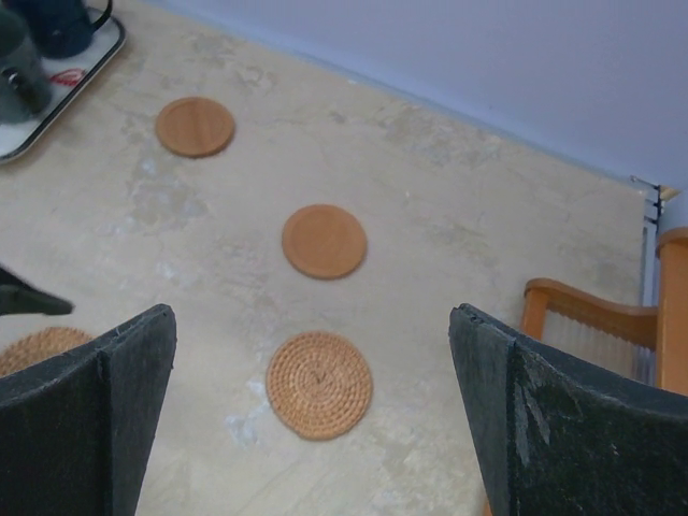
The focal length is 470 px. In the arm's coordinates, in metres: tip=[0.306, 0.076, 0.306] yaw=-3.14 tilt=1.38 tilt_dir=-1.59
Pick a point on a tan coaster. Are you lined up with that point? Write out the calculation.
Tan coaster: at (319, 375)
Spot straight below the gripper: (283, 440)
Error right in the image ≈ 0.032 m
Error up in the image ≈ 0.058 m
Image right, in the arm's axes = (cos(yaw), sin(yaw)) = (cos(-3.14), sin(-3.14)) = (-1.000, -0.002)
Image up, in the arm's axes = (-sin(yaw), cos(yaw)) = (0.002, -1.000)
Move = error right × image right + error up × image up = 0.032 × (-1.000, -0.002) + 0.058 × (0.002, -1.000) = (-0.032, -0.058) m
Target = tip + move = (0.306, 0.076) + (-0.032, -0.058) = (0.274, 0.018) m
Length of the move = √((-0.032)² + (-0.058)²) = 0.066 m
Lined up (within 0.02 m)? 0.066 ≥ 0.02, so no
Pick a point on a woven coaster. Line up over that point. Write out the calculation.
Woven coaster: at (47, 343)
Spot straight below the gripper: (283, 440)
Error right in the image ≈ -0.220 m
Error up in the image ≈ 0.080 m
Image right, in the arm's axes = (cos(yaw), sin(yaw)) = (cos(-3.14), sin(-3.14)) = (-1.000, -0.002)
Image up, in the arm's axes = (-sin(yaw), cos(yaw)) = (0.002, -1.000)
Move = error right × image right + error up × image up = -0.220 × (-1.000, -0.002) + 0.080 × (0.002, -1.000) = (0.220, -0.080) m
Target = tip + move = (0.306, 0.076) + (0.220, -0.080) = (0.526, -0.004) m
Length of the move = √(0.220² + (-0.080)²) = 0.234 m
Lined up to begin with (within 0.02 m)? 0.234 ≥ 0.02, so no
